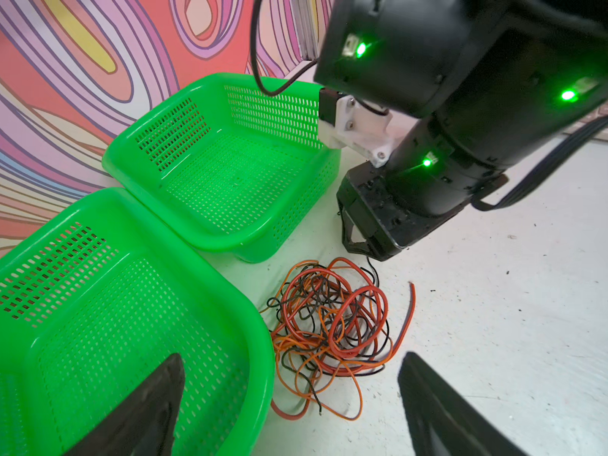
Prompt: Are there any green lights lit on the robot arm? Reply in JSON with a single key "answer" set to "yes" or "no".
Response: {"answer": "yes"}

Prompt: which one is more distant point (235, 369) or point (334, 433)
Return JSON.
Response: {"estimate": "point (235, 369)"}

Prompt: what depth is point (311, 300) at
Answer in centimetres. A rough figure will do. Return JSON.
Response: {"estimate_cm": 28}

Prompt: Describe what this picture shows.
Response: A black robot arm with small green lights reaches over a white surface beside two green baskets and a tangled pile of red, orange and black cords, with a colourful swirling pattern behind.

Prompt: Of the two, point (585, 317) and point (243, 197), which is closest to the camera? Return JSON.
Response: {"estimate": "point (585, 317)"}

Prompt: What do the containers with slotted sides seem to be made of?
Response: They seem to be made of plastic.

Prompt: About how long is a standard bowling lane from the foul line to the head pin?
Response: It is about 18 metres, or 60 feet, long.

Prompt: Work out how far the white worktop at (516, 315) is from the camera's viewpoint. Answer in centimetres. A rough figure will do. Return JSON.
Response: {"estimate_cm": 24}

